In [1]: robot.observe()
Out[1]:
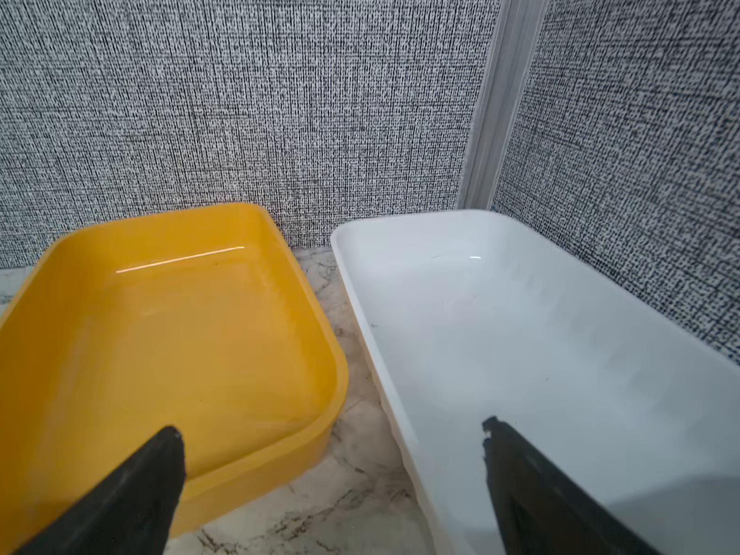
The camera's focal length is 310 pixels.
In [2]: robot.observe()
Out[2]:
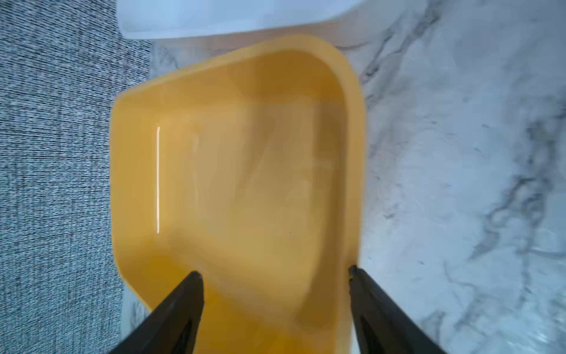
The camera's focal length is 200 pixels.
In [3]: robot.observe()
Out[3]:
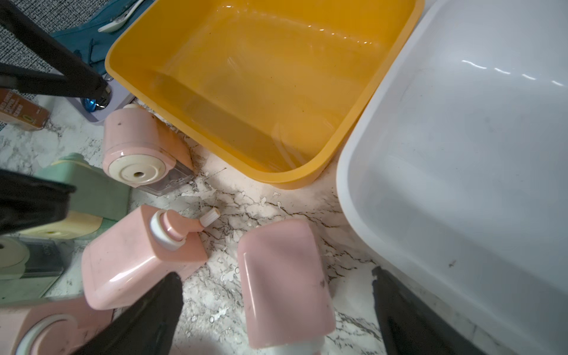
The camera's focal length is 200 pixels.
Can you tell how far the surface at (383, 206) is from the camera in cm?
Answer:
Close to 19.6 centimetres.
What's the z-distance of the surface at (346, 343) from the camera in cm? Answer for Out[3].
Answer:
The camera is 16.8 centimetres from the surface at (346, 343).
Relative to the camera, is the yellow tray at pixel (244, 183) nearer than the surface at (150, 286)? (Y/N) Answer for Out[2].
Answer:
Y
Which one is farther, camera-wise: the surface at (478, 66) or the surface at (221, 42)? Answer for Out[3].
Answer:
The surface at (221, 42) sits farther back.
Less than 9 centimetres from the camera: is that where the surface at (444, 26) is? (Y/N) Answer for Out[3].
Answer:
N
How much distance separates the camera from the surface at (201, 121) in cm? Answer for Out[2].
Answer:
Approximately 24.1 centimetres.
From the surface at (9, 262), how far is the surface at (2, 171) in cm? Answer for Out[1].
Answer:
Around 13.6 centimetres.
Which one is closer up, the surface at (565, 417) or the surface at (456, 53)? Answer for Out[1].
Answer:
Should be the surface at (565, 417).
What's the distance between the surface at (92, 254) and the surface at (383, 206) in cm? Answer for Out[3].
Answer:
Just about 25.8 centimetres.
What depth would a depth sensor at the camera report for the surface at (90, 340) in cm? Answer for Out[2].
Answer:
Estimated at 51.2 centimetres.
